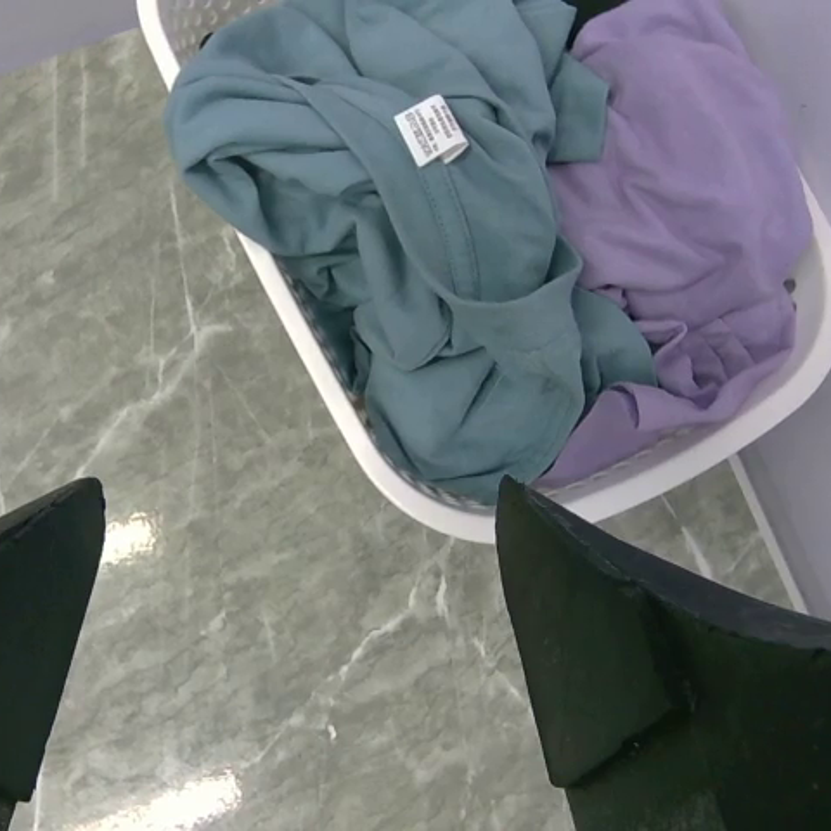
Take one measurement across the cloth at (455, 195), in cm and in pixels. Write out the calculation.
Real span ≈ 16.4 cm
Edge pixels: (314, 300), (605, 86)
Span in the image = √((605 - 314)² + (300 - 86)²) = 361 px
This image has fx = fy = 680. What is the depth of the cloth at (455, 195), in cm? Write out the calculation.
Depth = focal length × real span / span in the image = 680 × 16.4 / 361 = 30.9 cm
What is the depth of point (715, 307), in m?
0.305
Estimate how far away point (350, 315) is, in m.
0.344
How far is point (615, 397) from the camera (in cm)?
29.0
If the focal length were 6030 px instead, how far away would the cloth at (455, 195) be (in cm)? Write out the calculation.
Depth = focal length × real span / span in the image = 6030 × 16.4 / 361 = 273.9 cm
